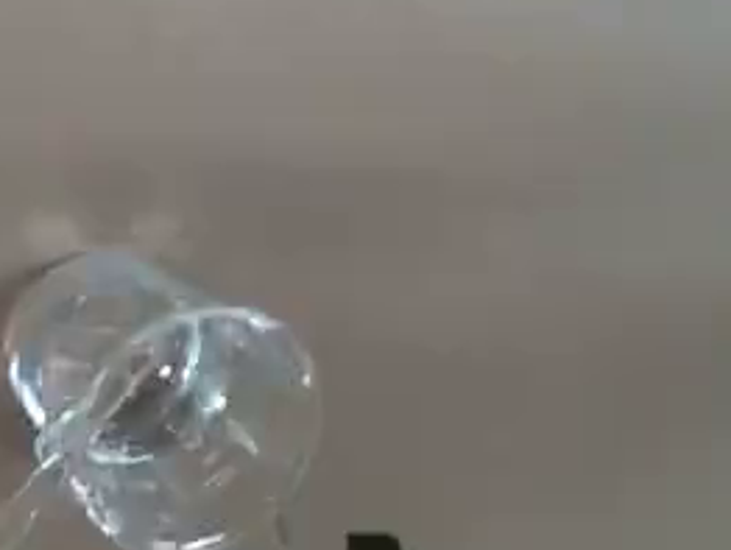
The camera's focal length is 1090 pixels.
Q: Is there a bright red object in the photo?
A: No, nothing bright red is in view.
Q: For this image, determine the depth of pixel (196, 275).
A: 0.304 metres
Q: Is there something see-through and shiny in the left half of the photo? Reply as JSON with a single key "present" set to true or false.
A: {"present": true}
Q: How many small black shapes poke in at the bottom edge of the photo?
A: One small black shape pokes in at the bottom edge.
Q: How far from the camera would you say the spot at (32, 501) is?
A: 0.292 metres
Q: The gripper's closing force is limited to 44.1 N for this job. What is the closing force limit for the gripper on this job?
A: The closing force limit is 44.1 N.
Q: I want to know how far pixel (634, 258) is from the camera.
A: 0.394 metres
